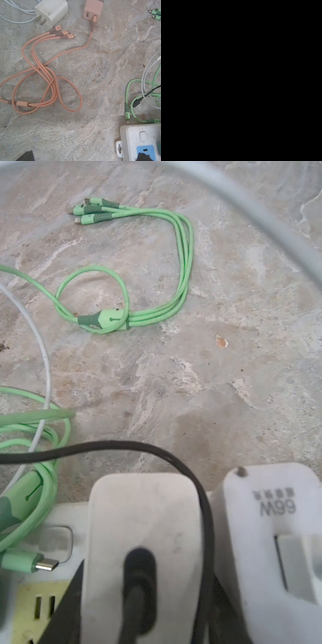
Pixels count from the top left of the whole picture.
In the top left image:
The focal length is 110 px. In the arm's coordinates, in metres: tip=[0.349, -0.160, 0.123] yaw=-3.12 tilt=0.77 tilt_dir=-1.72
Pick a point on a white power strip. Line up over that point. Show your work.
White power strip: pixel (127, 133)
Going straight down, the gripper lands at: (74, 141)
Gap right in the image: about 0.091 m
Gap up in the image: about 0.013 m
Image right, in the arm's axes = (cos(yaw), sin(yaw)) = (cos(-3.12), sin(-3.12)) = (-1.000, -0.022)
Image up, in the arm's axes = (-sin(yaw), cos(yaw)) = (0.022, -1.000)
Move = gap right * image right + gap up * image up = 0.091 * (-1.000, -0.022) + 0.013 * (0.022, -1.000) = (-0.091, -0.015) m
New position = tip + move = (0.349, -0.160) + (-0.091, -0.015) = (0.258, -0.175) m
Length of the move = sqrt((-0.091)^2 + (-0.015)^2) = 0.092 m
Lined up already (within 0.02 m)? 0.092 >= 0.02, so no
